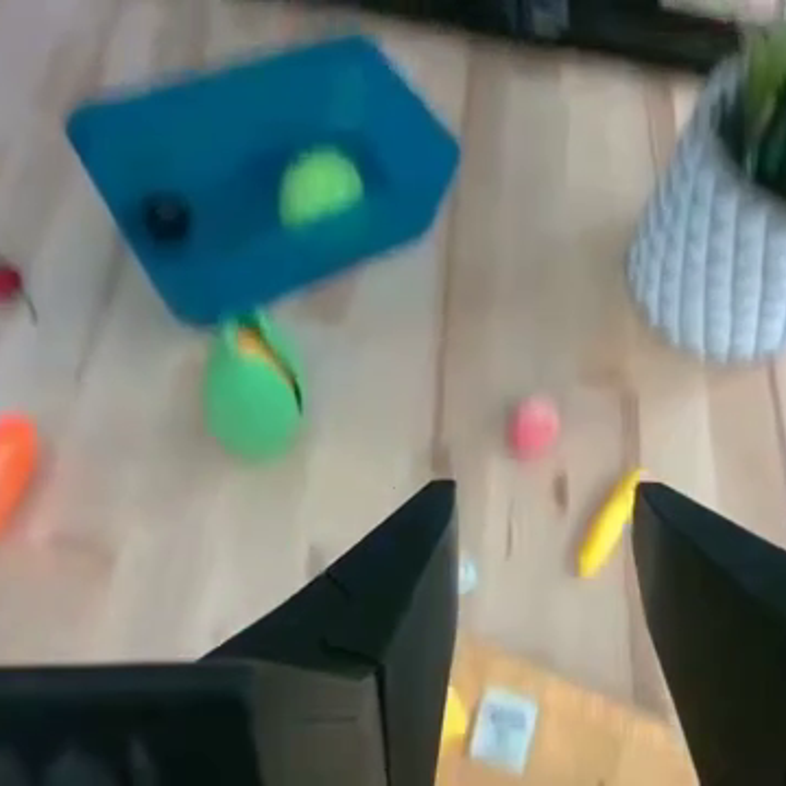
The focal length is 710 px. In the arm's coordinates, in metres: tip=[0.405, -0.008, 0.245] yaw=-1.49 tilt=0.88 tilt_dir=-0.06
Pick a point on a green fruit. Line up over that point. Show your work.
Green fruit: pixel (254, 394)
Spot straight below the gripper: (429, 695)
Offset right in the image: about -0.087 m
Offset up in the image: about 0.112 m
Image right, in the arm's axes = (cos(yaw), sin(yaw)) = (cos(-1.49), sin(-1.49)) = (0.081, -0.997)
Image up, in the arm's axes = (-sin(yaw), cos(yaw)) = (0.997, 0.081)
Move = offset right * image right + offset up * image up = -0.087 * (0.081, -0.997) + 0.112 * (0.997, 0.081) = (0.105, 0.096) m
Target = tip + move = (0.405, -0.008) + (0.105, 0.096) = (0.510, 0.088) m
Distance to move = sqrt(0.105^2 + 0.096^2) = 0.142 m
Lined up before the move (within 0.02 m)? 0.142 >= 0.02, so no
